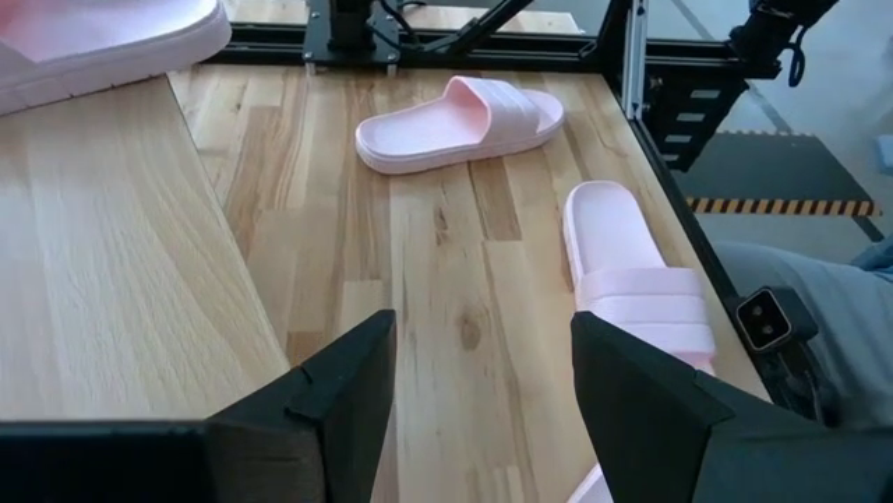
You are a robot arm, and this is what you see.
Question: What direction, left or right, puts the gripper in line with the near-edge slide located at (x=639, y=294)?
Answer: right

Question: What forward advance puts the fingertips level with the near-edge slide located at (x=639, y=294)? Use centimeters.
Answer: 23.7 cm

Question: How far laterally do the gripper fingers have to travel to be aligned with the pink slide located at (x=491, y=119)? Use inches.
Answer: right by 1.3 in

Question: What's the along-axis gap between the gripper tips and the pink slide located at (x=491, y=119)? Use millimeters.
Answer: 411 mm

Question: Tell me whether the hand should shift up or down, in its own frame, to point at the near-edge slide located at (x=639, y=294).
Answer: down

